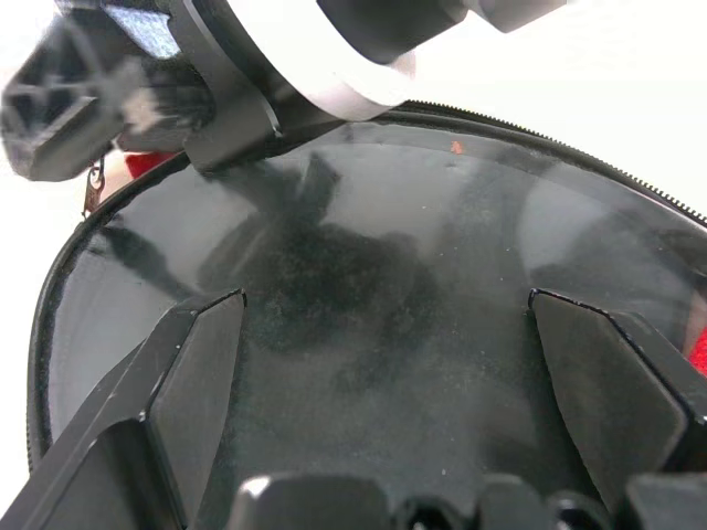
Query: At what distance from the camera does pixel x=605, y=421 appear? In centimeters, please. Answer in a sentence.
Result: Pixel x=605, y=421 sits 7.5 cm from the camera.
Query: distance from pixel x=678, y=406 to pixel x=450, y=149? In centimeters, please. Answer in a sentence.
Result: A string stretched from pixel x=678, y=406 to pixel x=450, y=149 would measure 10.5 cm.
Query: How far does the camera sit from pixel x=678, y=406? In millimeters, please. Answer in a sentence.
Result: The camera sees pixel x=678, y=406 at a depth of 61 mm.
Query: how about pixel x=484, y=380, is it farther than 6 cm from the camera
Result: Yes.
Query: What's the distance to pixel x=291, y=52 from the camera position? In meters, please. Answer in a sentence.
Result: From the viewpoint of this photo, pixel x=291, y=52 is 0.079 m away.
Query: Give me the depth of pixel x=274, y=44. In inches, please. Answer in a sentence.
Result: Pixel x=274, y=44 has a depth from the camera of 3.1 in.
